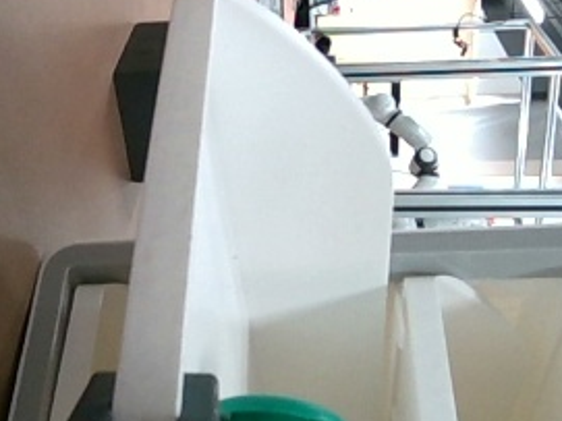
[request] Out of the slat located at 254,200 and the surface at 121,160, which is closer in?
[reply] the slat located at 254,200
